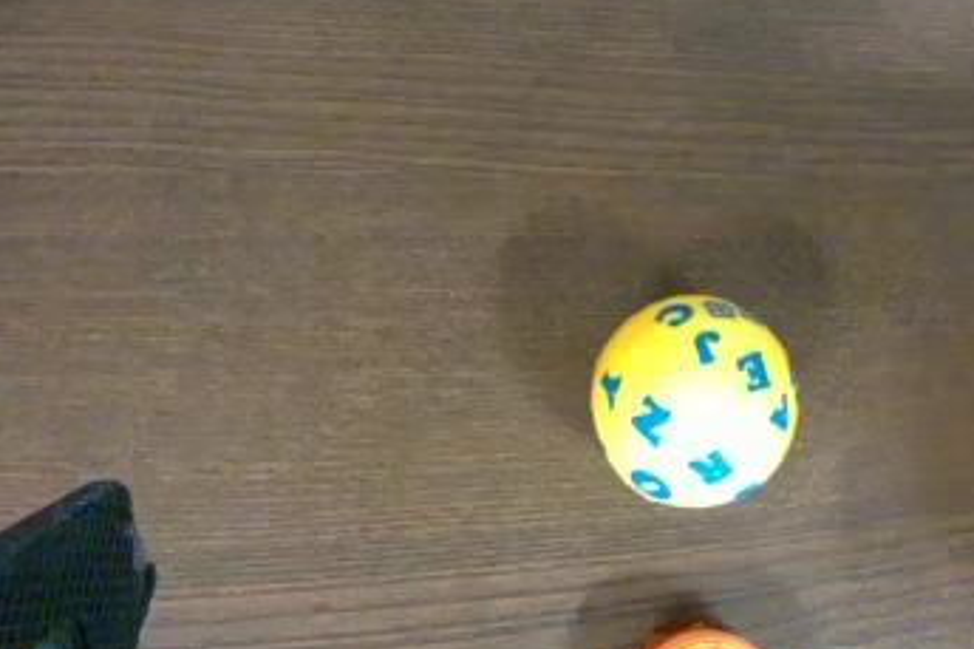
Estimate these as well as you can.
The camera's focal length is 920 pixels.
Does the ball located at <695, 403> have a width larger than 5 cm? Format: JSON
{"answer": true}
Please report the distance between the lens and the ball located at <695, 403>. Answer in cm. No need to be exact. Format: JSON
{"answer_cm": 27}
